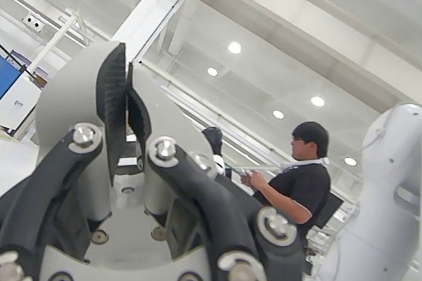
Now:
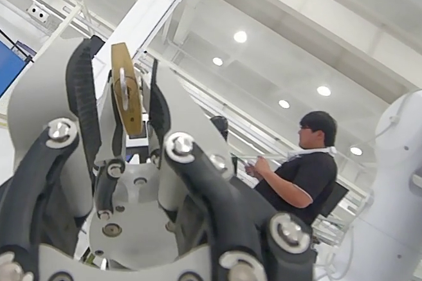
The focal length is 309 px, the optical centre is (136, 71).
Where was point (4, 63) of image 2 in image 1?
out of view
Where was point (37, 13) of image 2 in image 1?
[33, 22]
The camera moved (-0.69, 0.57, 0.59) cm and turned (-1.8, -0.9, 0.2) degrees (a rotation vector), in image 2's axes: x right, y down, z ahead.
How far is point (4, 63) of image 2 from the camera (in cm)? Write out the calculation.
Match in image 1: out of view, so can't triangulate
Depth ≈ 415.2 cm
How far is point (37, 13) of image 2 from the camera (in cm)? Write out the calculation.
Match in image 1: (33, 22)
Lens distortion: small
With the camera's turn undone = (33, 22) rotated by (1.8, 0.9, -0.2) degrees = (38, 13)
Disparity in x = 38 - 37 = 1 px, too small to triangulate
Depth ≈ 634.7 cm
